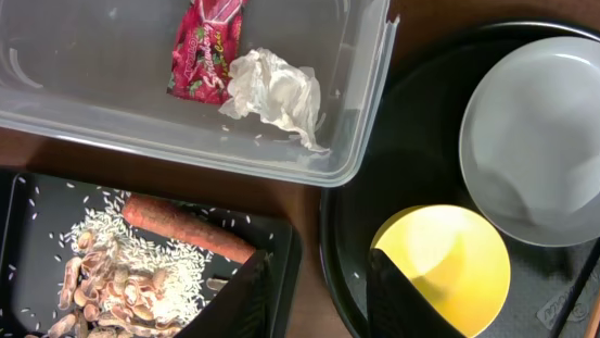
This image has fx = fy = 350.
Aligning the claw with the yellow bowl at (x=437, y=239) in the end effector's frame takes 0.108m to the right and 0.152m down.
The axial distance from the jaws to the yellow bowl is 0.184m.
